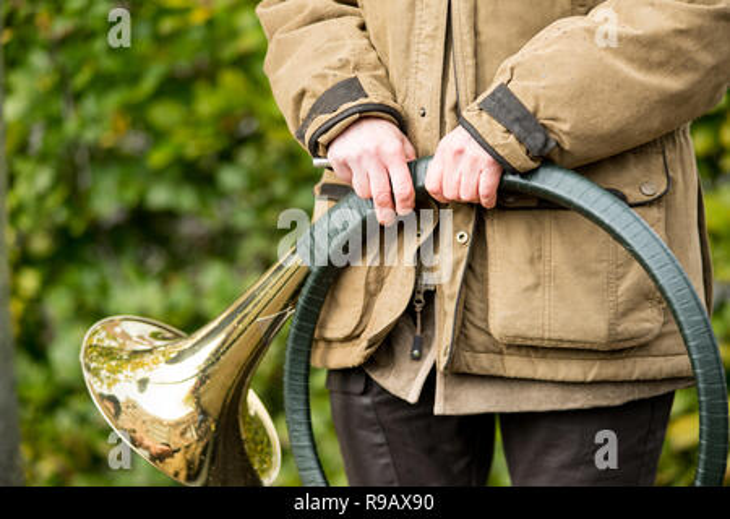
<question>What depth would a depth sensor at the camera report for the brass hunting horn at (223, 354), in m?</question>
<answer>1.52 metres</answer>
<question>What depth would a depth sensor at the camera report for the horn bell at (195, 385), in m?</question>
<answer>1.53 metres</answer>
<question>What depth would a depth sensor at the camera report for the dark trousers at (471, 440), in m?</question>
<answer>1.50 metres</answer>
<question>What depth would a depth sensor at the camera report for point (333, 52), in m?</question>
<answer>1.44 metres</answer>
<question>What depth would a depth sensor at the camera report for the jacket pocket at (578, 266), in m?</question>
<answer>1.36 metres</answer>
